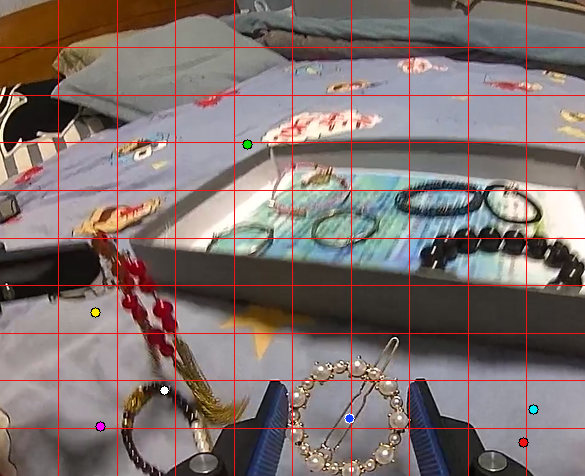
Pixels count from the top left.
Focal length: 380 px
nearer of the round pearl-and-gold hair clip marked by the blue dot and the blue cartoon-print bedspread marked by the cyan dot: The blue cartoon-print bedspread
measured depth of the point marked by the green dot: 20 inches
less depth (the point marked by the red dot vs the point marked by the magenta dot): The point marked by the red dot
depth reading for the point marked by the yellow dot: 10 inches
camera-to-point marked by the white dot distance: 7 inches
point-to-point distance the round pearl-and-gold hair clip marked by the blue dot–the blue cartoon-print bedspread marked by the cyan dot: 3 inches
